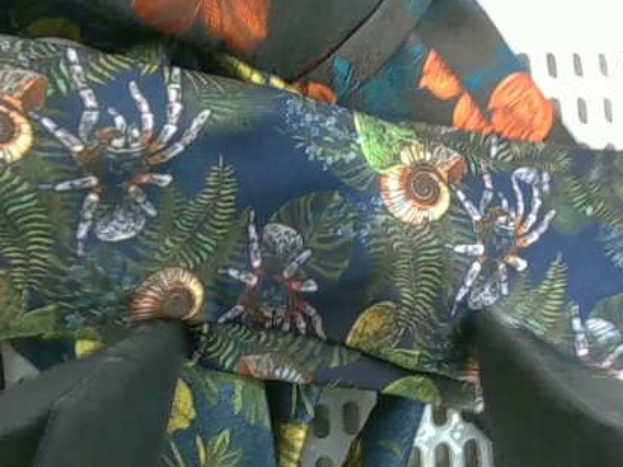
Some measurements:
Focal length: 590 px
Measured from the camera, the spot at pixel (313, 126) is 12.9 centimeters away.
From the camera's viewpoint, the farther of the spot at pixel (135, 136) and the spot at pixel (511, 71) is the spot at pixel (511, 71).
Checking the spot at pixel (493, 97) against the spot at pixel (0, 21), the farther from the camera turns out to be the spot at pixel (493, 97).
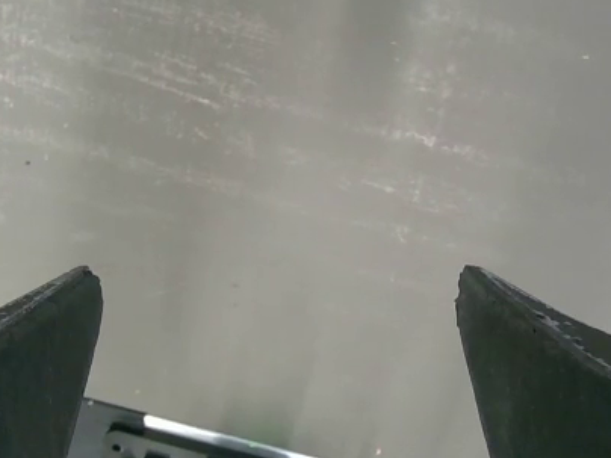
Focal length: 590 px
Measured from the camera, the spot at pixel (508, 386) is 11.7 centimeters away.
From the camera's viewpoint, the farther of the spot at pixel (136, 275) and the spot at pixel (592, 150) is the spot at pixel (136, 275).
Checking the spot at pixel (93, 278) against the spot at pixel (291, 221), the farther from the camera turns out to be the spot at pixel (291, 221).
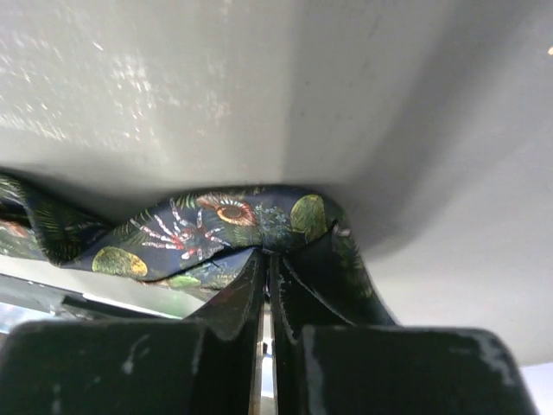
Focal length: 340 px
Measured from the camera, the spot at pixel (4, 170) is 13.7 centimeters away.
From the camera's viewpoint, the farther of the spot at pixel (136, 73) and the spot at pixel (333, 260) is the spot at pixel (333, 260).
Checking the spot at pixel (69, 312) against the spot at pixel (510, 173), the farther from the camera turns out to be the spot at pixel (69, 312).
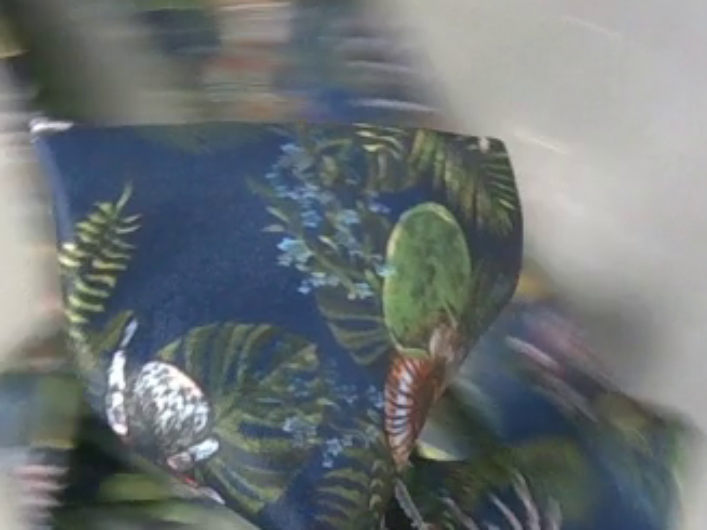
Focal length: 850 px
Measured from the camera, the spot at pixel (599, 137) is 22.5 centimeters away.
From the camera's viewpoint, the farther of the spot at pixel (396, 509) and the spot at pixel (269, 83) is the spot at pixel (269, 83).
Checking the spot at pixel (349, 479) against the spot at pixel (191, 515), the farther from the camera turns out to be the spot at pixel (191, 515).
